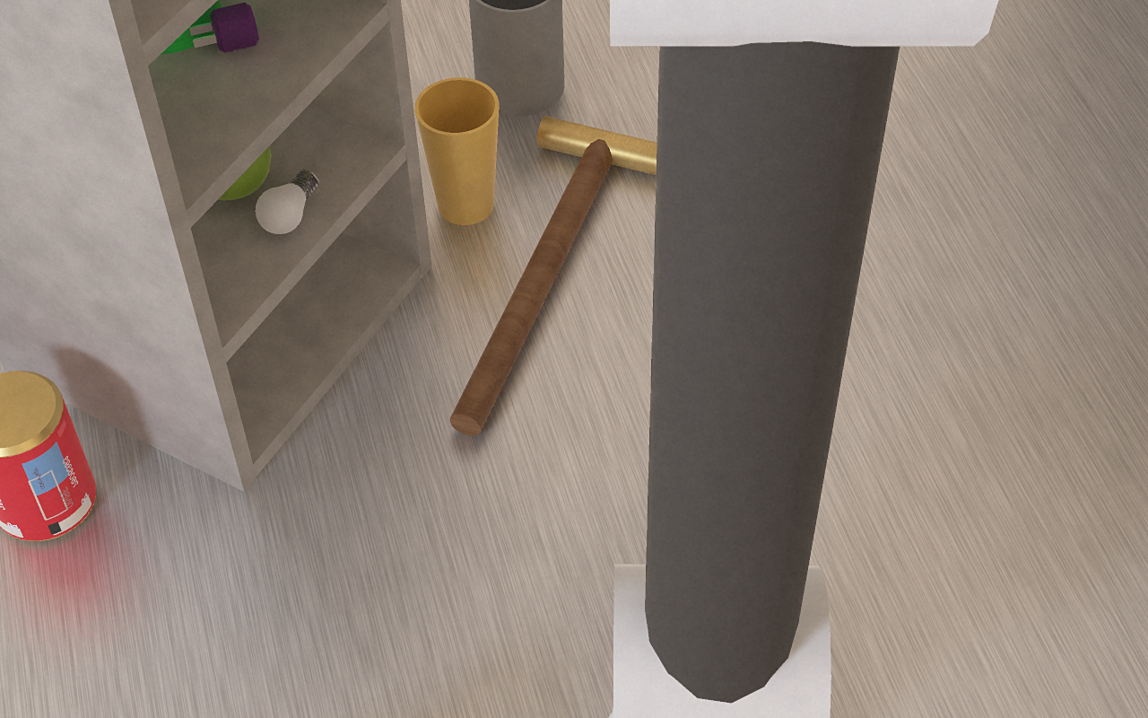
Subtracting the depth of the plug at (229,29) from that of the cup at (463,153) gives 0.23 meters.
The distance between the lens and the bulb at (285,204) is 1.26 meters.
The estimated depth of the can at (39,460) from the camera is 1.23 meters.
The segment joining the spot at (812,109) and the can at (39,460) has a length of 0.78 meters.
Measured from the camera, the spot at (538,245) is 1.44 meters away.
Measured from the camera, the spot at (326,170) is 1.32 meters away.
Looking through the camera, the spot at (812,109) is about 0.61 meters away.
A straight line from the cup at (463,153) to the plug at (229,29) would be 0.27 meters long.
